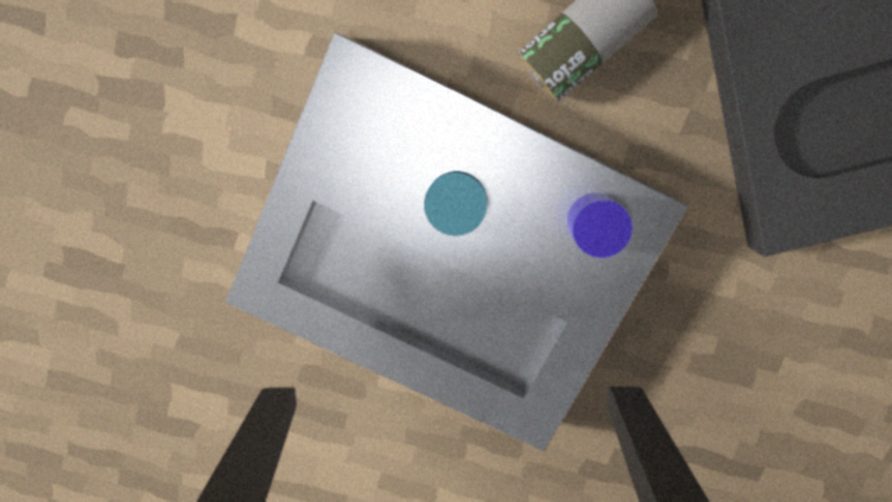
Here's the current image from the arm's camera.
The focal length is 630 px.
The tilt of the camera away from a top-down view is 14 degrees.
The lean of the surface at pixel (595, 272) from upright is 90 degrees.
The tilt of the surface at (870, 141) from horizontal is 0 degrees.
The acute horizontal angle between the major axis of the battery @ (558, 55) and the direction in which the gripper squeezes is 41 degrees.
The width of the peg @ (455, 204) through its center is 2.5 cm.
